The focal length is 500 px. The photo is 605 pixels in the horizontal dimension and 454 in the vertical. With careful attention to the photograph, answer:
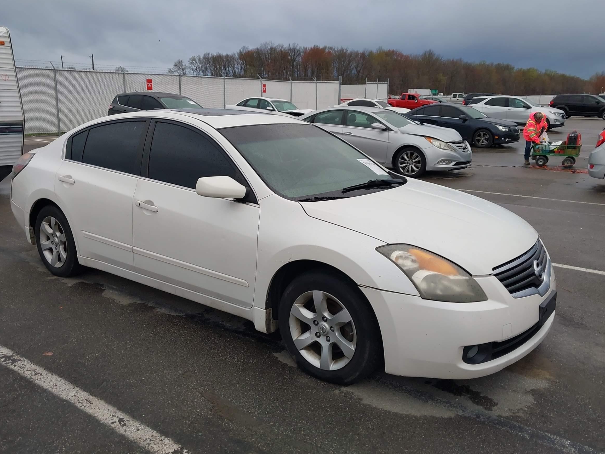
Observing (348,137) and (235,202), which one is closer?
(235,202)

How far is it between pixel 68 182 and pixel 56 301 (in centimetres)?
108

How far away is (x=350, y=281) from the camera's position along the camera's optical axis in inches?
115

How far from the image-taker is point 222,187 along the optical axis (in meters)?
3.25

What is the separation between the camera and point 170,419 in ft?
9.17

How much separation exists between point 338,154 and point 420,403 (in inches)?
83.0

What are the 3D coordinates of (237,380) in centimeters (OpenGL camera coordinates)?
(-42, -98, -319)

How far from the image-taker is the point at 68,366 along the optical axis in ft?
10.9

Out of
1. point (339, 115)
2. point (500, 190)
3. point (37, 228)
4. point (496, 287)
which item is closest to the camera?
point (496, 287)

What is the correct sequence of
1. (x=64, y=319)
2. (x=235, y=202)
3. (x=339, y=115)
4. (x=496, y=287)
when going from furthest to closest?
(x=339, y=115)
(x=64, y=319)
(x=235, y=202)
(x=496, y=287)

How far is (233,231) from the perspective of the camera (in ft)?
11.0

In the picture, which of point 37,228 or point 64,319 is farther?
point 37,228

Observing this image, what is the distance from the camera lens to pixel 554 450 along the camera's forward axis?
8.49 ft

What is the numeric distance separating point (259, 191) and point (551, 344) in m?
2.43

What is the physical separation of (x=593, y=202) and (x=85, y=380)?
9.11 metres

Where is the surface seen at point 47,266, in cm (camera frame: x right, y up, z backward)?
(-258, -39, -497)

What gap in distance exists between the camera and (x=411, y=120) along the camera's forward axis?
13115 mm

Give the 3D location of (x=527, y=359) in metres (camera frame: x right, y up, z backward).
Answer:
(1.56, -0.92, -3.51)

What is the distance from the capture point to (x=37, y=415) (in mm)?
2808

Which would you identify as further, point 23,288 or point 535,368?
point 23,288

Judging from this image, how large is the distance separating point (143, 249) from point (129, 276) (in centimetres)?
40

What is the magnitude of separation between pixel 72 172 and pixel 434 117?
15762 millimetres

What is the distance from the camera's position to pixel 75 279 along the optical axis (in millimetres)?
4871
